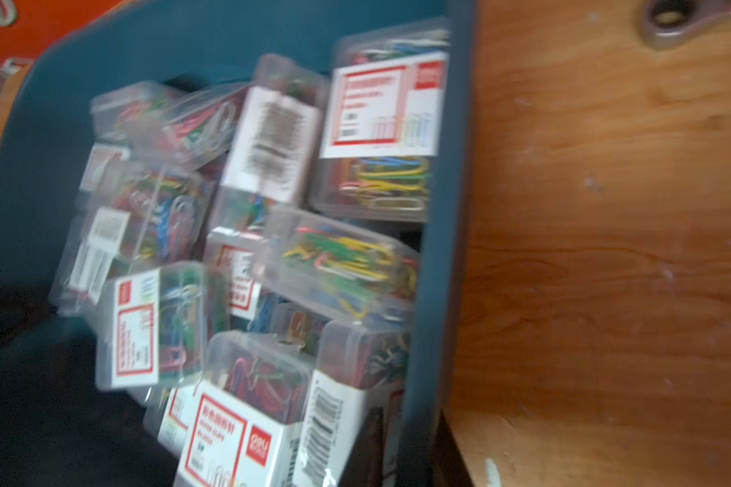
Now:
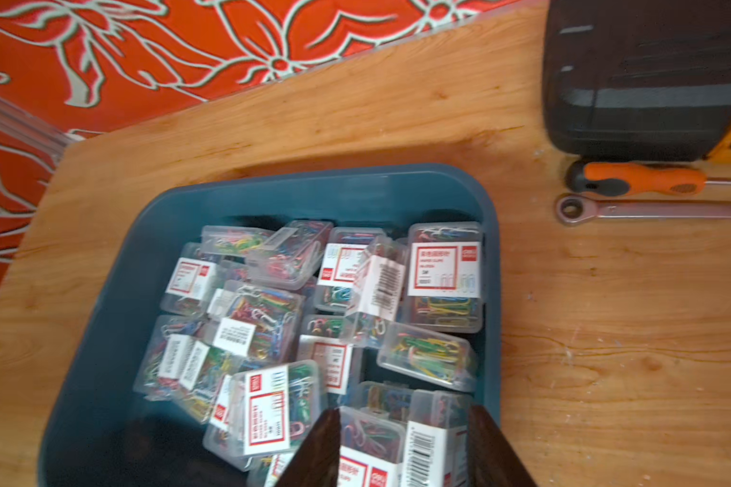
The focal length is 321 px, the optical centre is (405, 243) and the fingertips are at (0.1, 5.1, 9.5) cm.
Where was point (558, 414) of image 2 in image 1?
[649, 380]
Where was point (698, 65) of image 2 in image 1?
out of view
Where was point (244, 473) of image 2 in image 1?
[142, 410]
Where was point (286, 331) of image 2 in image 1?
[177, 225]
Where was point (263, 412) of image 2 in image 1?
[132, 332]
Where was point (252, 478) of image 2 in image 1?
[151, 417]
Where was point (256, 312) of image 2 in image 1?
[137, 198]
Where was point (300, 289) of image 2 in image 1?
[203, 168]
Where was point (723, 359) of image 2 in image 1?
out of view
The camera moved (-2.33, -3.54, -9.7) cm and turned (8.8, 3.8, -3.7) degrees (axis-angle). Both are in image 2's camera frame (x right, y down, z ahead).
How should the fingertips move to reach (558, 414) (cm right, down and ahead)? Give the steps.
Same point in image 1: (649, 380)
Lens distortion: small
Without the rotation = (649, 380) rotated by (-8.8, -3.8, 3.7) degrees = (624, 450)
Disparity in x = 624 - 558 = 66 px
Pixels from centre = 624 - 405 = 219 px
Depth = (focal length * move right - pixels from centre * move ahead) / disparity = (321 * (-2.33) - 219 * (-9.7)) / 66 = (-747.93 - (-2124.3)) / 66 = 1376.37 / 66 = 20.9 cm
Right of the camera ~ 10.0 cm
Down from the camera ~ 10.4 cm
From the fingertips = (right, down, depth) - fingertips = (10.0, 10.4, 20.9) - (0.1, 5.1, 9.5) = (9.9, 5.3, 11.4) cm
Between the fingers? no
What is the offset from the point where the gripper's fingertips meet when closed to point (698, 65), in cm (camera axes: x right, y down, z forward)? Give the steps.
Same point in image 1: out of view, so can't triangulate
Depth ~ 19.1 cm
Right of the camera ~ 17.6 cm
Down from the camera ~ -9.9 cm
From the fingertips = (right, down, depth) - fingertips = (17.6, -9.9, 19.1) - (0.1, 5.1, 9.5) = (17.5, -15.0, 9.6) cm
Between the fingers? no
